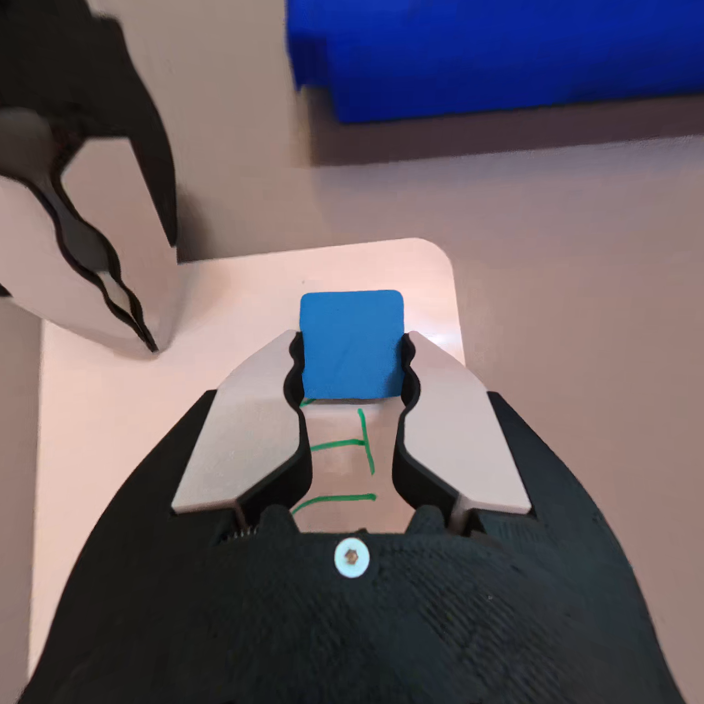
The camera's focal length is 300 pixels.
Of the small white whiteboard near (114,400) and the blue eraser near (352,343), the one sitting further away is the small white whiteboard.
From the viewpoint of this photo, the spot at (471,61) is six inches away.
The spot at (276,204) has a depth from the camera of seven inches.
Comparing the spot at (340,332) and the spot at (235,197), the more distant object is the spot at (235,197).
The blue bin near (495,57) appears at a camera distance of five inches.
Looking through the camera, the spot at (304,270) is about seven inches away.
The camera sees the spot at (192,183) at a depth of seven inches.
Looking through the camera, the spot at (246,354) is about six inches away.
